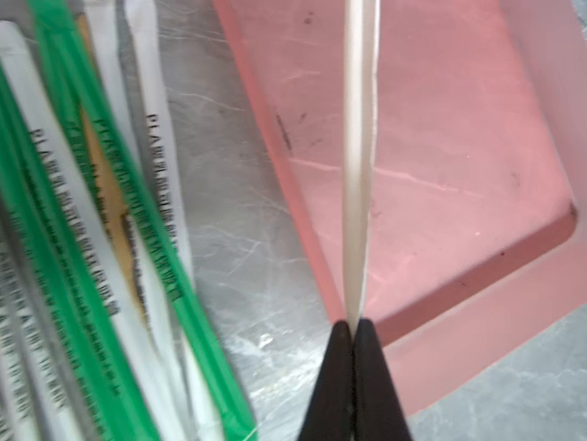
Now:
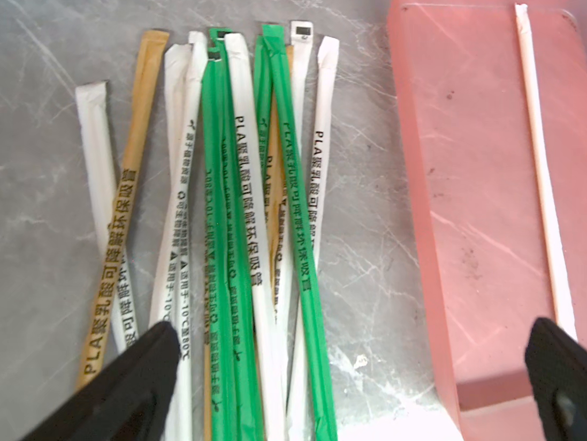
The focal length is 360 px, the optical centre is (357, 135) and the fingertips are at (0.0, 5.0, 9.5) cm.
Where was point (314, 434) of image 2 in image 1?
[224, 428]
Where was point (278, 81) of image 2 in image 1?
[73, 69]
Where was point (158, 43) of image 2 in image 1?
out of view
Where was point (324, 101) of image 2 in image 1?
[148, 74]
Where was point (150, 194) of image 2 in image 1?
out of view
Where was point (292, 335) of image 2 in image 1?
[179, 344]
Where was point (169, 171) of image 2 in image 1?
out of view
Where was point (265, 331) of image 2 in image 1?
[138, 357]
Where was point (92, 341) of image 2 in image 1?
out of view
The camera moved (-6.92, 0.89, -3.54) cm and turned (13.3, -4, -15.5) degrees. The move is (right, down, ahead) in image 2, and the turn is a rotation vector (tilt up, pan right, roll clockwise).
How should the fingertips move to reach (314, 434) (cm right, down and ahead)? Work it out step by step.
Same point in image 1: (224, 428)
Lens distortion: small
Corrected for the turn = (224, 428) rotated by (-13.3, 4, 15.5) degrees = (123, 527)
Shift in x = 123 − 314 = -191 px
Pixels from centre = 123 − 357 = -234 px
Depth = (focal length × move right − pixels from centre × move ahead) ÷ shift = (360 × (-6.92) − (-234) × (-3.54)) ÷ (-191) = (-2491.2 − 828.36) ÷ (-191) = -3319.56 ÷ (-191) = 17.4 cm
Right of the camera ≈ -2.1 cm
Down from the camera ≈ 13.6 cm
From the fingertips = (right, down, depth) − fingertips = (-2.1, 13.6, 17.4) − (0.0, 5.0, 9.5) = (-2.1, 8.6, 7.9) cm
Between the fingers? no
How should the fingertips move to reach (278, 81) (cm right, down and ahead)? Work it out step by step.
Same point in image 1: (73, 69)
Lens distortion: small
Corrected for the turn = (73, 69) rotated by (-13.3, 4, 15.5) degrees = (135, 89)
Shift in x = 135 − 278 = -143 px
Pixels from centre = 135 − 357 = -222 px
Depth = (focal length × move right − pixels from centre × move ahead) ÷ shift = (360 × (-6.92) − (-222) × (-3.54)) ÷ (-143) = (-2491.2 − 785.88) ÷ (-143) = -3277.08 ÷ (-143) = 22.9 cm
Right of the camera ≈ -5.0 cm
Down from the camera ≈ -3.2 cm
From the fingertips = (right, down, depth) − fingertips = (-5.0, -3.2, 22.9) − (0.0, 5.0, 9.5) = (-5.0, -8.2, 13.4) cm
Between the fingers? no
